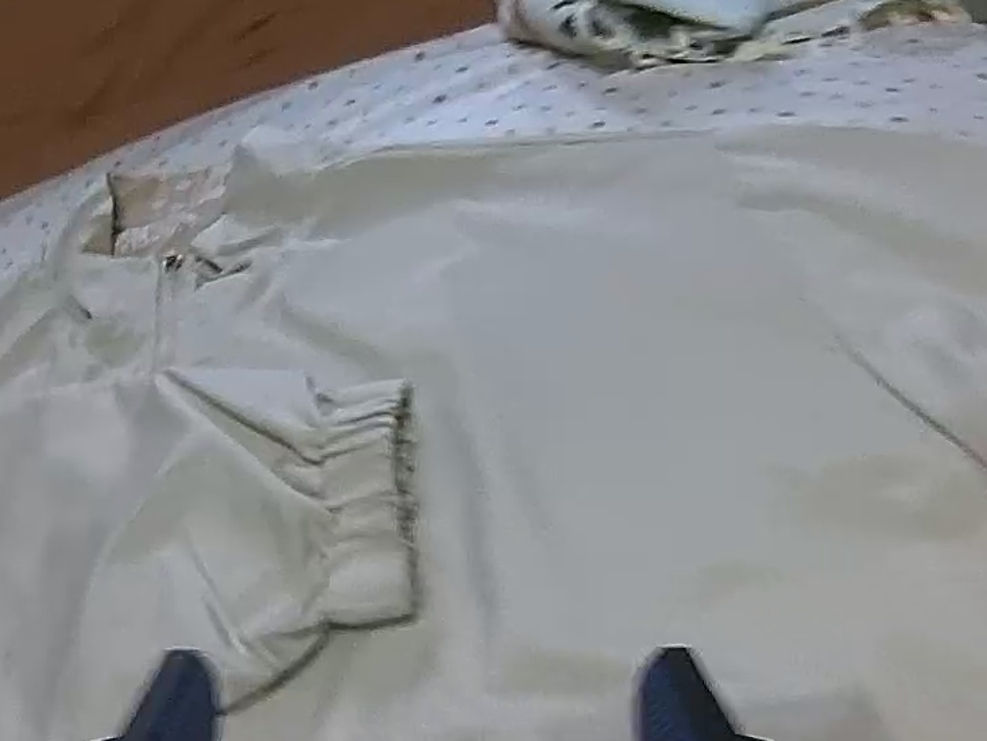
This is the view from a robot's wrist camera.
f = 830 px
Q1. What's the depth to the orange-brown blanket @ 190,8?
A1. approximately 62.5 cm

Q2. For my lab report, what is the width of the elastic cuff?
A2. approximately 3.5 cm

